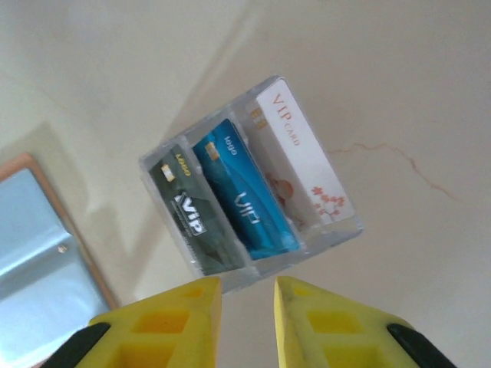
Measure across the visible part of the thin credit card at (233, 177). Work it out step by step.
Physical size: about 8.6 cm
Opposite edges: (209, 132), (276, 254)
Size in the image = sqrt((276 - 209)^2 + (254 - 132)^2) = 139 px
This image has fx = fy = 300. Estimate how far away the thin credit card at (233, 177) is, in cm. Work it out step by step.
Depth = focal length * physical size / size in the image = 300 * 8.6 / 139 = 18.6 cm
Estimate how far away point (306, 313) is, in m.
0.069
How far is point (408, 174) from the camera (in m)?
0.228
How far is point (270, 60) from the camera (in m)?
0.231
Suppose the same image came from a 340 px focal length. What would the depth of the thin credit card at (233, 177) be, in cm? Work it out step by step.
Depth = focal length * physical size / size in the image = 340 * 8.6 / 139 = 21.0 cm
